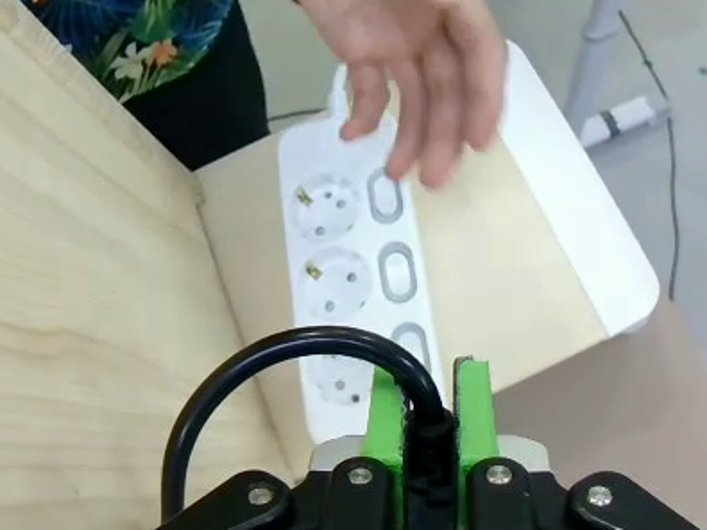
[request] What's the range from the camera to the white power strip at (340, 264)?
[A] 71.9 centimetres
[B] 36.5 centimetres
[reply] B
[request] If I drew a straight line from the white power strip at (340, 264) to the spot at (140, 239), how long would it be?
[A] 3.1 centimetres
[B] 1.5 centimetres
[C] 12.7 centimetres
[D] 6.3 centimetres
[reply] C
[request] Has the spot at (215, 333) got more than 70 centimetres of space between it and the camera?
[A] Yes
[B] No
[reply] B
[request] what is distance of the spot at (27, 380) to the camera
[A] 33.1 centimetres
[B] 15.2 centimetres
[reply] B
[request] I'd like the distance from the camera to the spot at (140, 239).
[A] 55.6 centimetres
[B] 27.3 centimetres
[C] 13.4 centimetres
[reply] B
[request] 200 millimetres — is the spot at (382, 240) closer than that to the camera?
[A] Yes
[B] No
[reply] B
